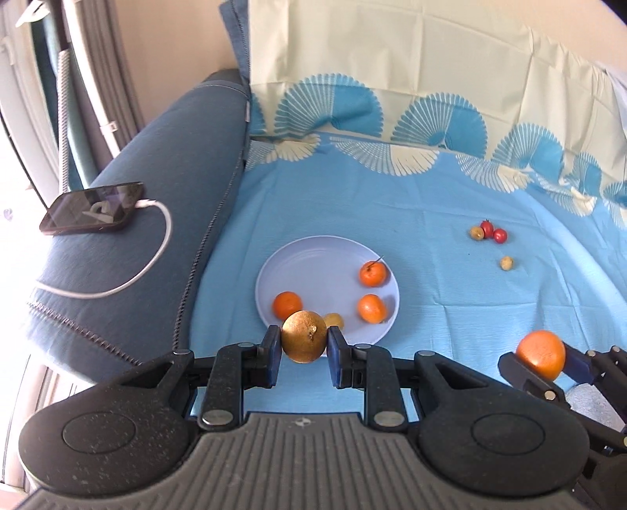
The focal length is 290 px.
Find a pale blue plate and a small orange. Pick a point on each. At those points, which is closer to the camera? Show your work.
Pale blue plate: at (318, 268), depth: about 44.0 cm
Small orange: at (371, 308), depth: about 37.5 cm
Comparison: 37.5 < 44.0
Closer to the camera: small orange
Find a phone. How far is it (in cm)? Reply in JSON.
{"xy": [105, 208], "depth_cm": 28.5}
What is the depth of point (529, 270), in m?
0.442
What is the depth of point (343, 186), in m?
0.576
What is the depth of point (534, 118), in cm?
54.1
